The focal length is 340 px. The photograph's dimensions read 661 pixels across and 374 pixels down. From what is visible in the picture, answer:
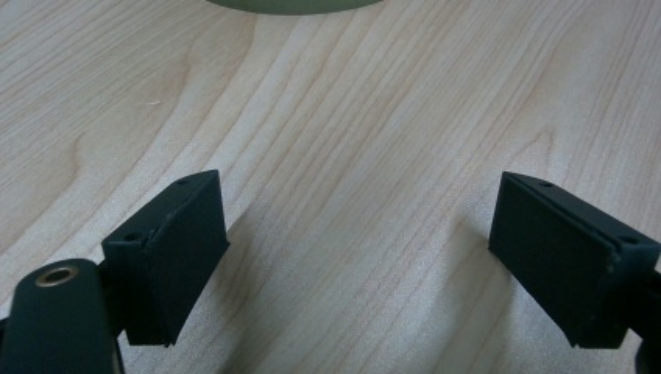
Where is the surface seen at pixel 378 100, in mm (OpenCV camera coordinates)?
(18, -32, 126)

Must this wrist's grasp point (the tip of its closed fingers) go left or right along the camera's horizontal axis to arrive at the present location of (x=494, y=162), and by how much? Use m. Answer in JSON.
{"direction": "right", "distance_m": 0.046}

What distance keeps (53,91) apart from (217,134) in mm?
69

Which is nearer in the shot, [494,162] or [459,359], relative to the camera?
[459,359]

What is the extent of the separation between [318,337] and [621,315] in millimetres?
66

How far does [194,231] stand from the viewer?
7.4 centimetres

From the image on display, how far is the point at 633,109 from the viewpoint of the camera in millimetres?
125

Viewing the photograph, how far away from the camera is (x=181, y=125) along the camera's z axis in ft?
0.40

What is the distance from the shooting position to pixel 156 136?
4.71 inches

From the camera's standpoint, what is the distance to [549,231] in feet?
0.24

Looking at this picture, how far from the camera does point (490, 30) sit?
14.3 cm

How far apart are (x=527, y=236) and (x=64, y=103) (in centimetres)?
15.9

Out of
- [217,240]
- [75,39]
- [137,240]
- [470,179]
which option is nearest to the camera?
[137,240]

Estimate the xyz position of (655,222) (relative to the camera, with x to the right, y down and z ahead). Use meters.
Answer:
(0.102, 0.011, 0.106)

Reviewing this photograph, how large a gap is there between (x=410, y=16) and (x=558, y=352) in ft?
0.44

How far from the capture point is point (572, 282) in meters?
0.07

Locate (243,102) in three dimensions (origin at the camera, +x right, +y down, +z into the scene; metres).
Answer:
(-0.032, -0.032, 0.126)

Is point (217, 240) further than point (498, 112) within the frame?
No

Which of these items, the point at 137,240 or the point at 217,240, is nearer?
the point at 137,240

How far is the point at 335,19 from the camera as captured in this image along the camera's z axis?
145mm

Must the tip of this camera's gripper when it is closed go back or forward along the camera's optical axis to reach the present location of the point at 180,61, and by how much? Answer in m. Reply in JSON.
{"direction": "forward", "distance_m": 0.021}

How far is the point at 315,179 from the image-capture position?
112 mm

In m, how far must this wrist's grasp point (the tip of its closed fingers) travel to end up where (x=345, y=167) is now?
0.01

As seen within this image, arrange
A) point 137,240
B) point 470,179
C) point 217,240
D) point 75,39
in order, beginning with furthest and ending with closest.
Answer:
1. point 75,39
2. point 470,179
3. point 217,240
4. point 137,240

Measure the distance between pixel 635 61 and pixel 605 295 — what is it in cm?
12.6

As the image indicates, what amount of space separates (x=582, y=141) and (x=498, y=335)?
0.08 meters

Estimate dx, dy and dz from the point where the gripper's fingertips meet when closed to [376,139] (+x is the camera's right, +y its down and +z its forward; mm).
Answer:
(7, -24, 5)
